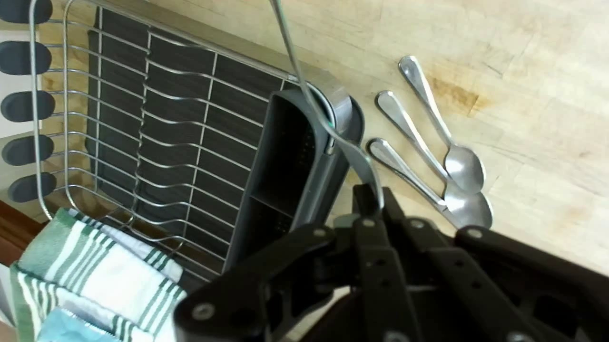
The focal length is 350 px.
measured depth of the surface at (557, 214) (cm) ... 37.9
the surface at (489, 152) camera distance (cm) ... 38.1
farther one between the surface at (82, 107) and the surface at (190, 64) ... surface at (82, 107)
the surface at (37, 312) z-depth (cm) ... 47.8
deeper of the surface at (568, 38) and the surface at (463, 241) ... surface at (568, 38)
